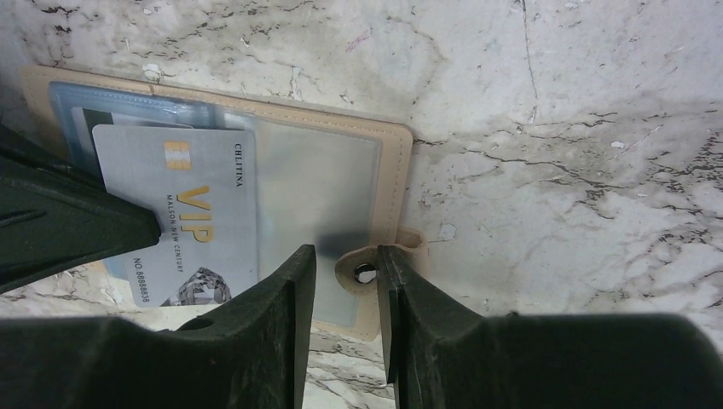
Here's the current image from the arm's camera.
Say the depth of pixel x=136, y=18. About 133 millimetres
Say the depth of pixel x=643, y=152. About 118 millimetres
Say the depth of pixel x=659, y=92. About 109 millimetres
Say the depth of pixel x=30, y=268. About 133 millimetres
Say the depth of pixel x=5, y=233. About 126 millimetres
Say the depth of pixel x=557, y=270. About 143 millimetres
